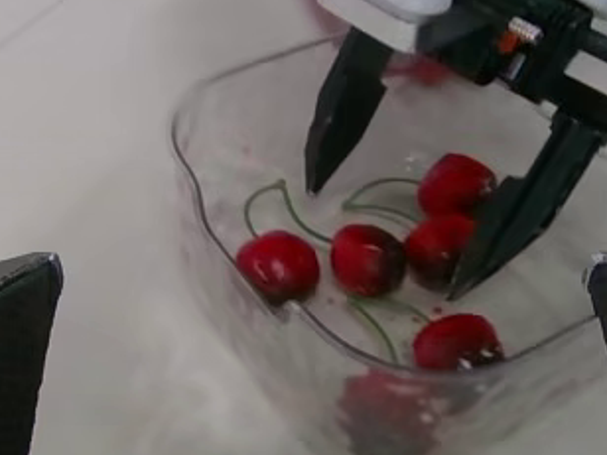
Tell me if the red cherry at (276, 260) would slide into a 4 cm opening without touching the sides. Reply YES or NO.
YES
What's the distance between the red cherry at (276, 260) and the stem at (355, 308)? Roughly is fine.
4 cm
depth of the stem at (355, 308)
Roughly is fine.
30 cm
